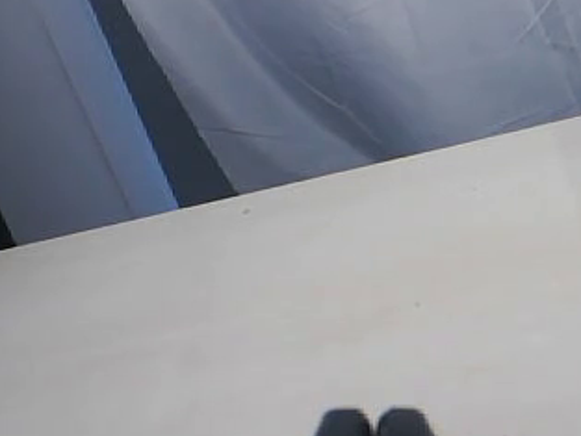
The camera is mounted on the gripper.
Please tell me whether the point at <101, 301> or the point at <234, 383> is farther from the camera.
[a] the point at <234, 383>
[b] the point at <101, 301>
[b]
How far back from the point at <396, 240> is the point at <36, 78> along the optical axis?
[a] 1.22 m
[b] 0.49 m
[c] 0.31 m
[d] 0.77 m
[b]
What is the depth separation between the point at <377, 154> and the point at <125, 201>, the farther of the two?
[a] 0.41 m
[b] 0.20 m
[b]
